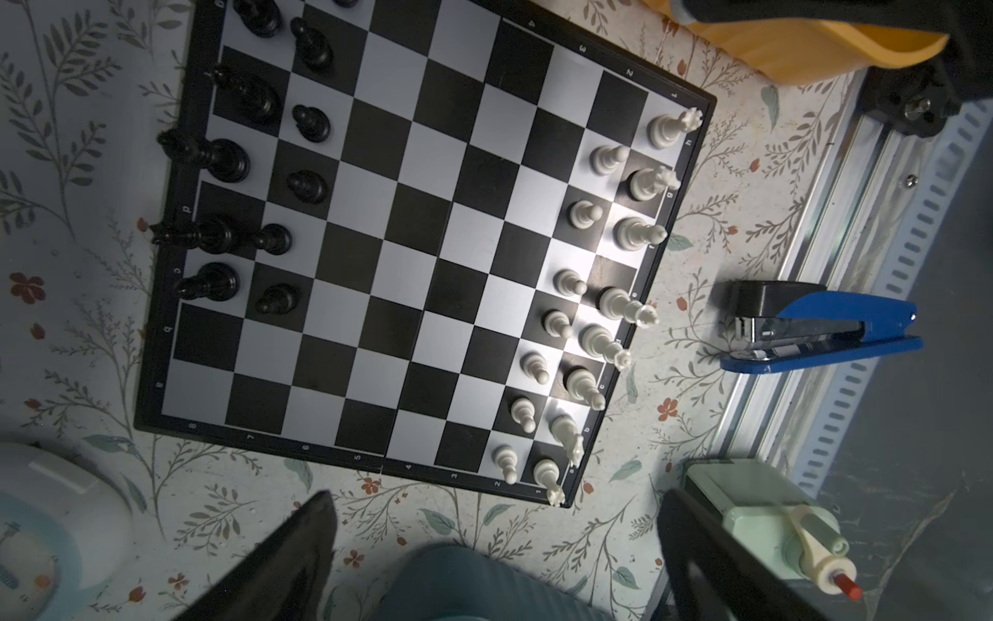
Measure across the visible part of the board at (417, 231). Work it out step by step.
Actual size ≈ 28.5 cm
Edges: (168, 188), (654, 273)
Size in pixels = sqrt((654 - 168)^2 + (273 - 188)^2) = 493 px
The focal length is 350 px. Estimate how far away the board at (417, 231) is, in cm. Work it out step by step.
Distance from the camera = focal length * actual size / size in pixels = 350 * 28.5 / 493 = 20.2 cm
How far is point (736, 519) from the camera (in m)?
0.24
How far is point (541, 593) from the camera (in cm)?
26.7
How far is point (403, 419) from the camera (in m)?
0.23
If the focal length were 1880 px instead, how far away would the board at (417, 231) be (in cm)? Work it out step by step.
Distance from the camera = focal length * actual size / size in pixels = 1880 * 28.5 / 493 = 108.7 cm
